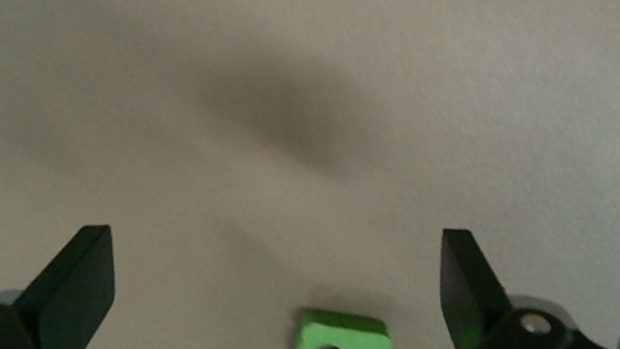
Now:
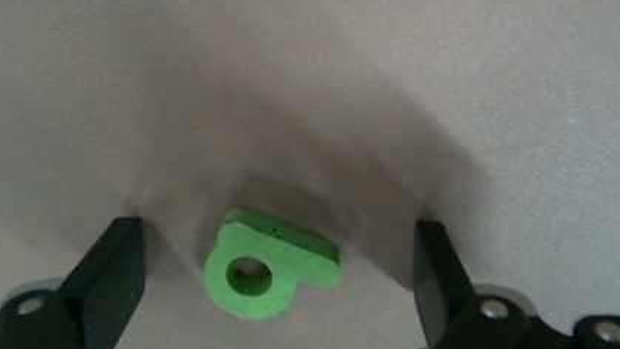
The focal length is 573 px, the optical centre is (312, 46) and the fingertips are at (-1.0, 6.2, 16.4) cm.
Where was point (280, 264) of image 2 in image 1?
[348, 345]
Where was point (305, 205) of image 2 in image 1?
[358, 299]
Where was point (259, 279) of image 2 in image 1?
out of view
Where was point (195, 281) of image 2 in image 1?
out of view
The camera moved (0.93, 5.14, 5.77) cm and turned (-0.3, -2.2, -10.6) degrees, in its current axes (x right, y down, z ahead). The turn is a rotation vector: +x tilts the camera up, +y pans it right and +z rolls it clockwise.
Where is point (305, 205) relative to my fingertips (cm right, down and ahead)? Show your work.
In image 1: (358, 299)
Lens distortion: small
Without the rotation = (358, 299) rotated by (0.3, 2.2, 10.6) degrees = (333, 302)
Disparity in y = 302 - 205 = 97 px
Pixels from centre = 302 - 46 = 256 px
Depth = (focal length * move down - pixels from centre * move ahead) / disparity = (573 * 5.14 - 256 * 5.77) / 97 = (2945.22 - 1477.12) / 97 = 1468.1 / 97 = 15.1 cm
Right of the camera = (x - centre x) * depth / focal length = (305 - 312) * 15.1 / 573 = -0.2 cm
Down from the camera = (y - centre y) * depth / focal length = (205 - 46) * 15.1 / 573 = 4.2 cm
Offset = (right, down, depth) - fingertips = (-0.2, 4.2, 15.1) - (-1.0, 6.2, 16.4) = (0.8, -2.0, -1.3) cm
Would the fingertips close on that exact spot? no
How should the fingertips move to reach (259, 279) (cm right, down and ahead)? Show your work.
In image 1: out of view, so can't triangulate
Estimated depth: about 14.8 cm
Right of the camera = (x - centre x) * depth / focal length = (259 - 312) * 14.8 / 573 = -1.4 cm
Down from the camera = (y - centre y) * depth / focal length = (279 - 46) * 14.8 / 573 = 6.0 cm
Offset = (right, down, depth) - fingertips = (-1.4, 6.0, 14.8) - (-1.0, 6.2, 16.4) = (-0.4, -0.2, -1.6) cm
Would the fingertips close on that exact spot? yes
